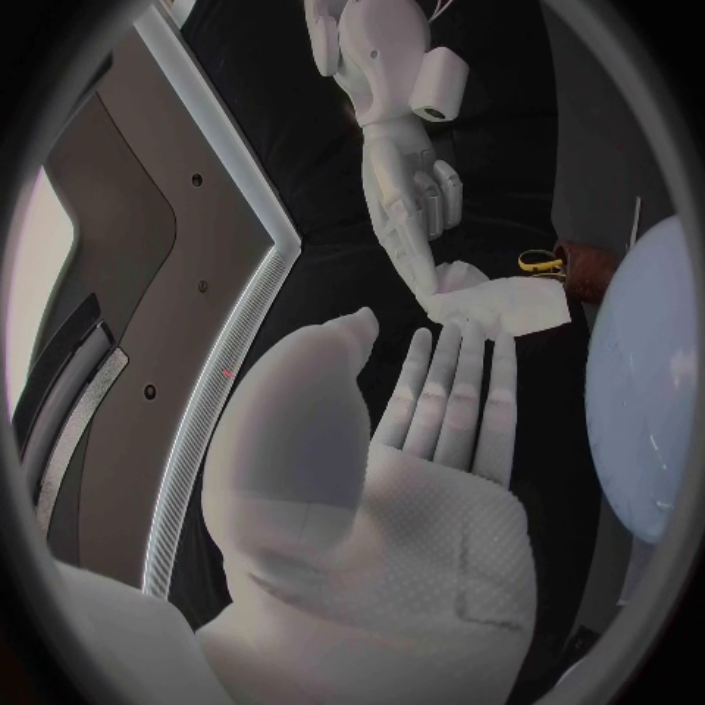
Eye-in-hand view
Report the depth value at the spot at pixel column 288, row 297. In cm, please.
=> 127.8
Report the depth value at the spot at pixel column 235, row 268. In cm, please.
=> 110.4
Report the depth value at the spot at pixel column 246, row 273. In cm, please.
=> 116.7
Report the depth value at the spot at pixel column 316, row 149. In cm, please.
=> 86.6
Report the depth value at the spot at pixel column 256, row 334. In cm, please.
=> 125.4
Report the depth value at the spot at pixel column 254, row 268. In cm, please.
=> 121.0
